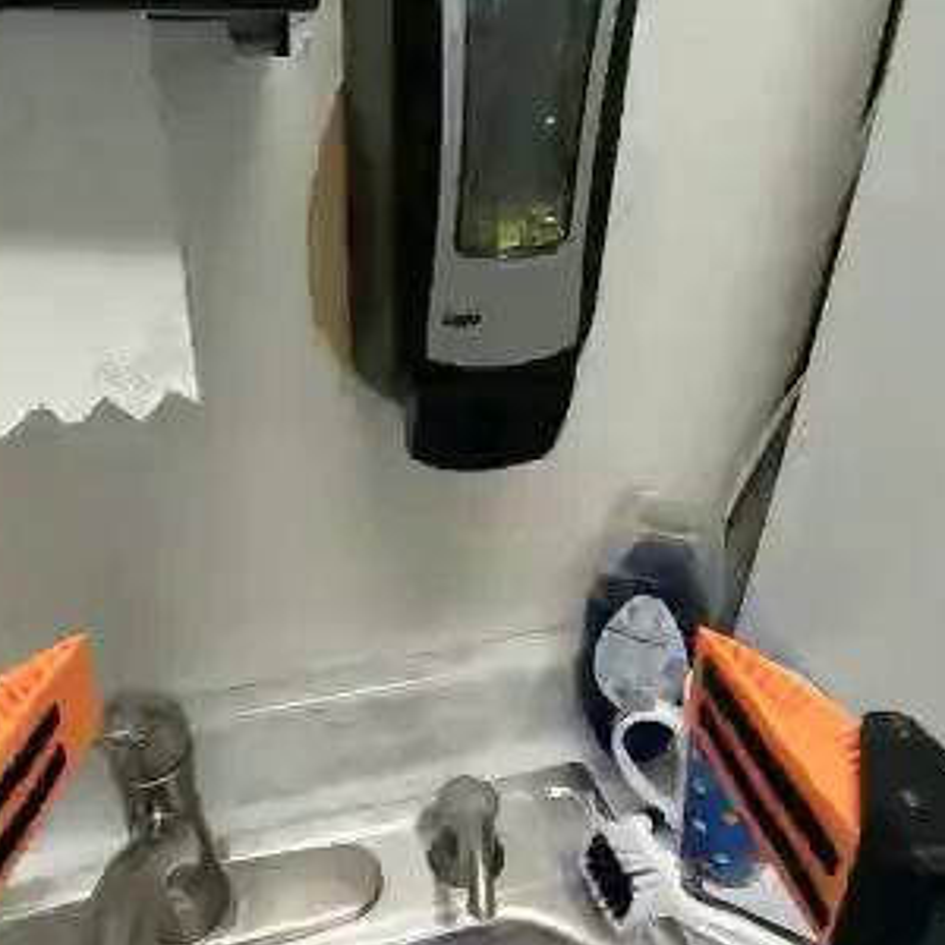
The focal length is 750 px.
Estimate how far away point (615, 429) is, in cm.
52.7
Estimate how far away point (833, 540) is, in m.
0.463
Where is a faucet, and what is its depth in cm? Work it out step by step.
Pixel: (464, 848)
Edge pixels: (455, 780), (470, 914)
Apparent size = √((470 − 455)² + (914 − 780)²) = 135 px
Physical size ≈ 8.9 cm
Depth = focal length × physical size ÷ apparent size = 750 × 8.9 ÷ 135 = 49.4 cm
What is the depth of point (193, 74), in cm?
36.1
